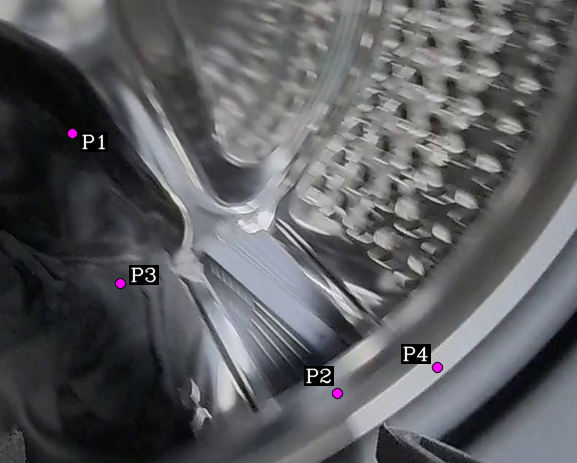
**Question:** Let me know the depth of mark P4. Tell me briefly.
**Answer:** Roughly 12.0 cm.

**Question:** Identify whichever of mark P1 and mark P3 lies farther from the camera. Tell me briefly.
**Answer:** Mark P3, I'd say.

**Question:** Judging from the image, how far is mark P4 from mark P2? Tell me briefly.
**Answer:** It's about 3.9 cm.

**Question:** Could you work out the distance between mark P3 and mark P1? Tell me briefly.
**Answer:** 11.5 cm or so.

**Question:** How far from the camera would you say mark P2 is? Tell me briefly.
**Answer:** Depth: 13.8 cm.

